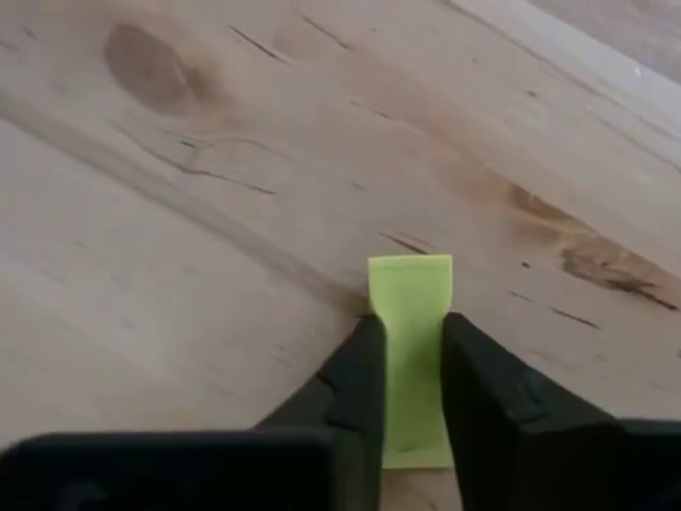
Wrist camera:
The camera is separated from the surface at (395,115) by 11.6 centimeters.
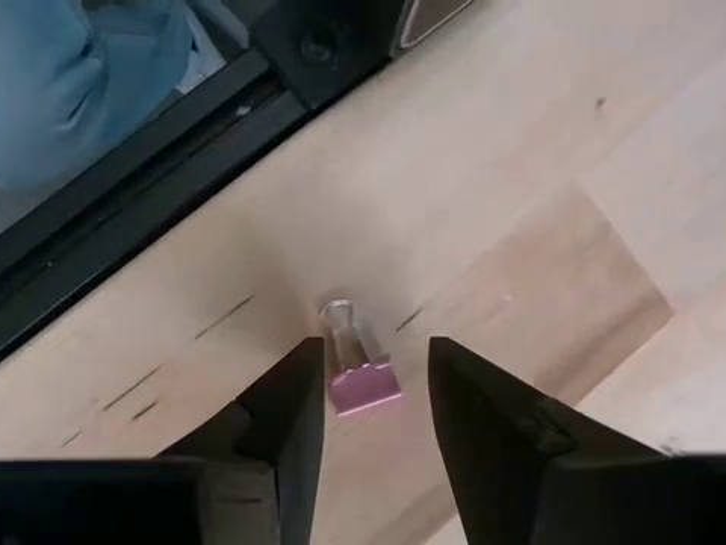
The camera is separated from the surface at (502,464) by 7.1 centimeters.
